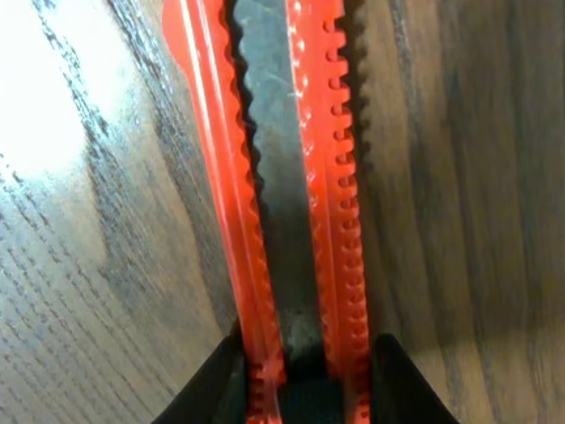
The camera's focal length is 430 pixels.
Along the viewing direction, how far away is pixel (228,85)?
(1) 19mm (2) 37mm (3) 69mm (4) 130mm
(3)
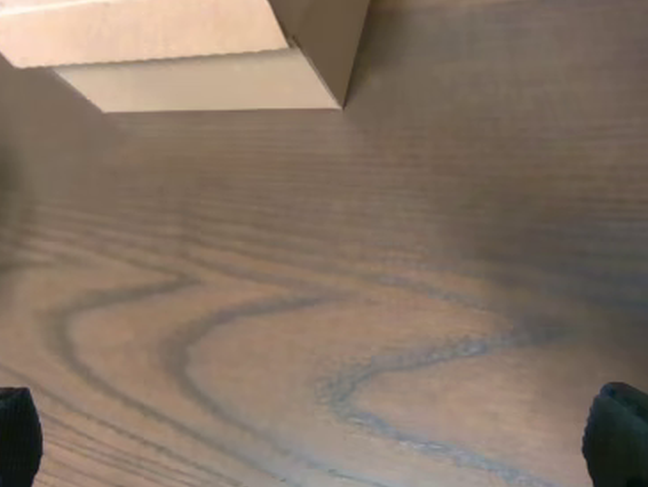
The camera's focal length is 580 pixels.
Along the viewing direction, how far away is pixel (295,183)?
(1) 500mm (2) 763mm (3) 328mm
(3)
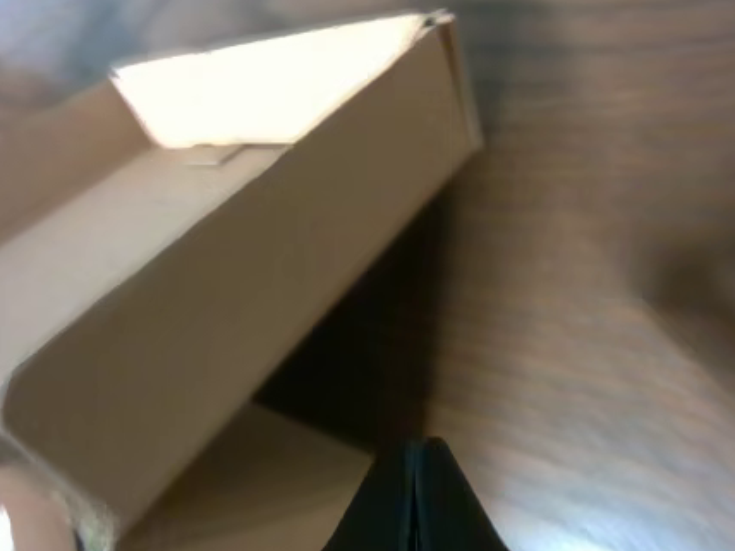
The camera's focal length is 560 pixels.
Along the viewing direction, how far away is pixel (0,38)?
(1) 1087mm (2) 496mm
(2)
